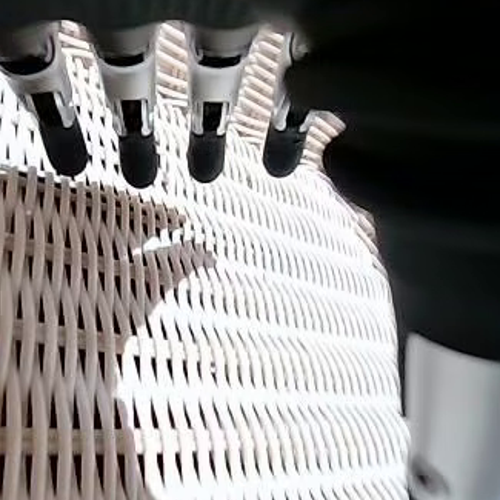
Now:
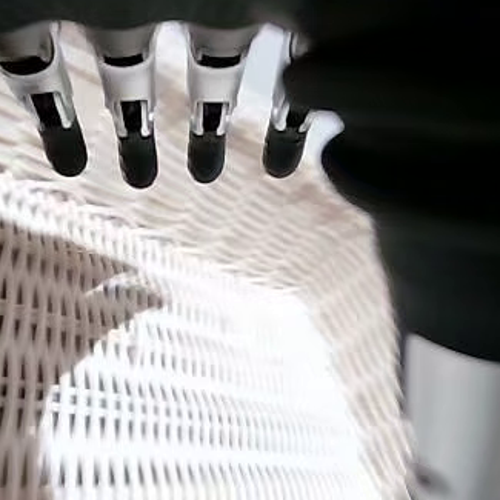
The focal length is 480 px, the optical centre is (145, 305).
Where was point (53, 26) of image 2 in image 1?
on the gripper
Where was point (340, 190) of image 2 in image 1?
on the gripper
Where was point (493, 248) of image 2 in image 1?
on the gripper
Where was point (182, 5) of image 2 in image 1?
on the gripper
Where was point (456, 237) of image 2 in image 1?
on the gripper
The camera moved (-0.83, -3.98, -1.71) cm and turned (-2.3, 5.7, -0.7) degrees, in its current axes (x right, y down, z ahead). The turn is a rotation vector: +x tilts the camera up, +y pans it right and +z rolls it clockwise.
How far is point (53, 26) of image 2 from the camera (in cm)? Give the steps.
Match in image 1: it moves with the camera, so can't triangulate
Estimated depth ≈ 9.1 cm
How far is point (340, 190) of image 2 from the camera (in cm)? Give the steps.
Match in image 1: it moves with the camera, so can't triangulate
Estimated depth ≈ 6.0 cm
